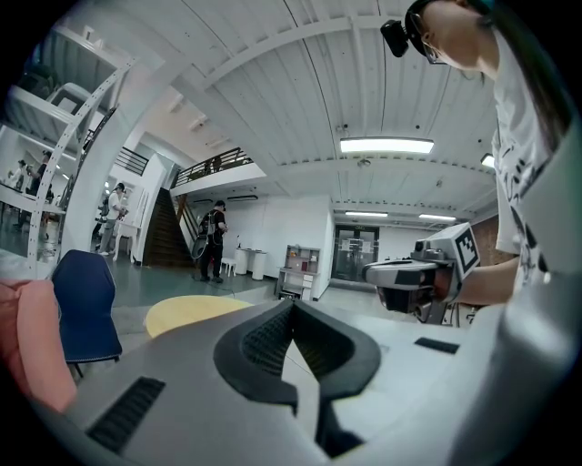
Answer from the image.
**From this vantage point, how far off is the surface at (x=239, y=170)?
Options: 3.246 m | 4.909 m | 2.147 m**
3.246 m

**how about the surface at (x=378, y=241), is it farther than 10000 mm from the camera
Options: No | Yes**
No

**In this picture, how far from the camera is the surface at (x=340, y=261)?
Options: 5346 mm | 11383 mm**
5346 mm

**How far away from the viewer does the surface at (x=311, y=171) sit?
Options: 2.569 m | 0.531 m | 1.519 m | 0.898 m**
2.569 m

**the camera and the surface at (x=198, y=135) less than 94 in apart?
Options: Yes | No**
No

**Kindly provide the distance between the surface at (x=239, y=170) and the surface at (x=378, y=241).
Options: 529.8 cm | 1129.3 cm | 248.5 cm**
529.8 cm

